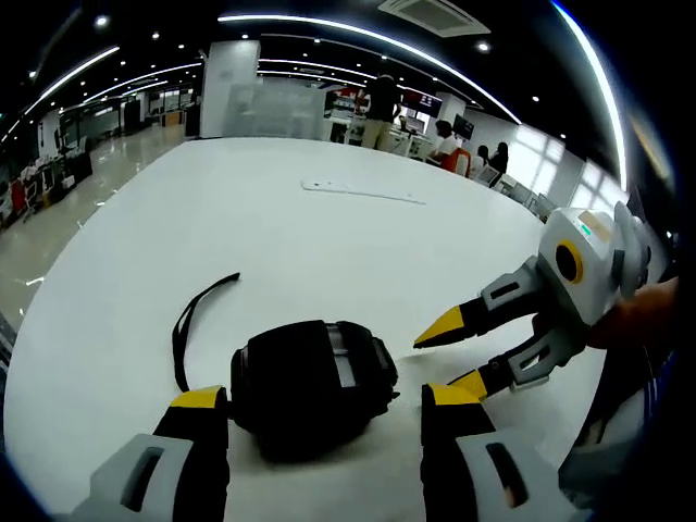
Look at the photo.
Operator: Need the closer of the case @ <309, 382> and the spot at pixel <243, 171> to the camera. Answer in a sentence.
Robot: For the case @ <309, 382> versus the spot at pixel <243, 171>, closer to the camera is the case @ <309, 382>.
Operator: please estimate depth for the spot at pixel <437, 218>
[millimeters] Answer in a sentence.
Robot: The estimated depth of the spot at pixel <437, 218> from the camera is 407 millimeters.
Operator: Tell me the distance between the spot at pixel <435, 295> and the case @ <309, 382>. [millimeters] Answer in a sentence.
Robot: The straight-line distance between the spot at pixel <435, 295> and the case @ <309, 382> is 208 millimeters.
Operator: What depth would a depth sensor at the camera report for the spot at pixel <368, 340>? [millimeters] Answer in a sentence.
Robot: The z-distance from the camera to the spot at pixel <368, 340> is 98 millimeters.
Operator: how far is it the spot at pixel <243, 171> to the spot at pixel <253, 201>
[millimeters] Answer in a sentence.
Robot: The Euclidean distance from the spot at pixel <243, 171> to the spot at pixel <253, 201> measures 164 millimeters.
